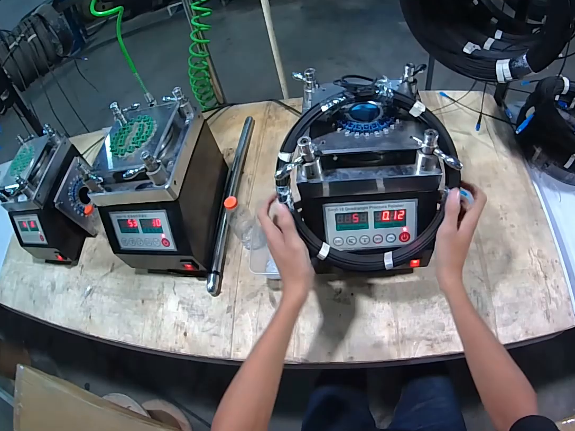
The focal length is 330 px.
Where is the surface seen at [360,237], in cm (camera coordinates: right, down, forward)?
(12.0, 3.6, 52.7)

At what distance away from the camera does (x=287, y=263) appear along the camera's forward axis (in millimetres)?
475

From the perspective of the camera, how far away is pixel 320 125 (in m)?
0.490

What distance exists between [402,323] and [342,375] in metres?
0.259

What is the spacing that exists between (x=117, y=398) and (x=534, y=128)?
1.705m

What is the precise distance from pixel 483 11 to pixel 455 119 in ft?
1.063

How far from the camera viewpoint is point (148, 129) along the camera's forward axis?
0.574m

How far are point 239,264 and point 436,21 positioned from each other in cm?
63.4

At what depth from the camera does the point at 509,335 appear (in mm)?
484

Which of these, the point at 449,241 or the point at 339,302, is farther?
the point at 339,302

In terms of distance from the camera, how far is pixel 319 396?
647 mm

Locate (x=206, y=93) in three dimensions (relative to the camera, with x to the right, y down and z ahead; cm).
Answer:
(-27.1, -38.1, 96.9)

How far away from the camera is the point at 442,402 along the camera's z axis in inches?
20.83

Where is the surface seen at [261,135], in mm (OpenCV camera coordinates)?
(-78, -222, 895)

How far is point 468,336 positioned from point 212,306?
0.497 m

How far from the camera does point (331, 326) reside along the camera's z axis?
1.930 feet

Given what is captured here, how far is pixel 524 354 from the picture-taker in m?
0.971

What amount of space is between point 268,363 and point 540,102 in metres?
0.875

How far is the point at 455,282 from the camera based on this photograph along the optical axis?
415mm
